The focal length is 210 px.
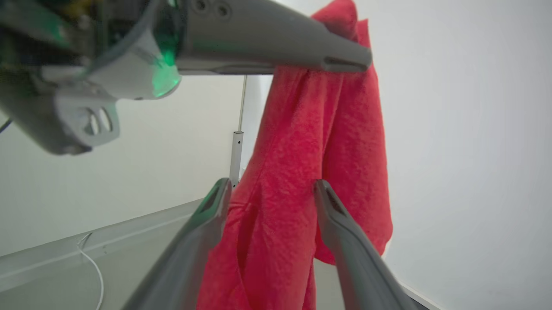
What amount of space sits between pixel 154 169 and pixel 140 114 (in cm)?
18.4

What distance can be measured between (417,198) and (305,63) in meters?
0.702

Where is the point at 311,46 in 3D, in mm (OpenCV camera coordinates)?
(14, -48, 81)

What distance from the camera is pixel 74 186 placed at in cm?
55.7

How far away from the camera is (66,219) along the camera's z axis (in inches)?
22.32

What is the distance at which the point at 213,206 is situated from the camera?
8.9 centimetres

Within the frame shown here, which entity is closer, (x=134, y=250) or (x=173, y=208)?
(x=134, y=250)

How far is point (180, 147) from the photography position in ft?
2.447

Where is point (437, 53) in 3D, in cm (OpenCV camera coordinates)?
(43.0, -31.3, 53.4)

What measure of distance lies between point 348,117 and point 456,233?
2.251 ft

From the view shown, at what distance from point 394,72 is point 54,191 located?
1003 mm

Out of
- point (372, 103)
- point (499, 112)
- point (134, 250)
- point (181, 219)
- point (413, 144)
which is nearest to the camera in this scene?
point (372, 103)

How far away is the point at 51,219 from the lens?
1.775 feet

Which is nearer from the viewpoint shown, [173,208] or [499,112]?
[499,112]

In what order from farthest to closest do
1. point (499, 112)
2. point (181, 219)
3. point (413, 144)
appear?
point (181, 219) → point (413, 144) → point (499, 112)

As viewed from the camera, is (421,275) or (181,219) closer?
(421,275)

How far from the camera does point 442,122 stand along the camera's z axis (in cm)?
55.5

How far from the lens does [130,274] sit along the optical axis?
594 millimetres

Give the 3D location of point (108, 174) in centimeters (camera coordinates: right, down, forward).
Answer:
(-49.2, 0.8, 60.9)

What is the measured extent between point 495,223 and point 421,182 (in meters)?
0.196

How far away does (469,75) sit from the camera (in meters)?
0.497

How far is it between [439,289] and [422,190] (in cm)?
32.0

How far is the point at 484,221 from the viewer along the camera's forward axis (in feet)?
1.715
